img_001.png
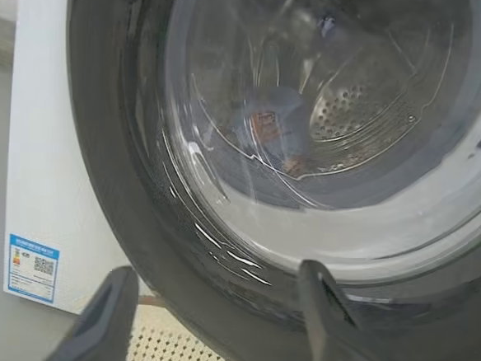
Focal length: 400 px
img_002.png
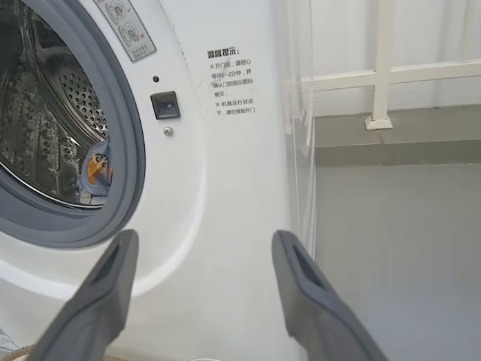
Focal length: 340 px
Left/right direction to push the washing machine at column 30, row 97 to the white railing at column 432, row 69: right.
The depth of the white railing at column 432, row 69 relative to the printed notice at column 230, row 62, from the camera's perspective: farther.
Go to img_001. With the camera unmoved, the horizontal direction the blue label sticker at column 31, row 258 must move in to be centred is right.
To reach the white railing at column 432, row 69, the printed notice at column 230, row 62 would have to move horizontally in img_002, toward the right.
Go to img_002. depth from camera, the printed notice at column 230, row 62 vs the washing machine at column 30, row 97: closer
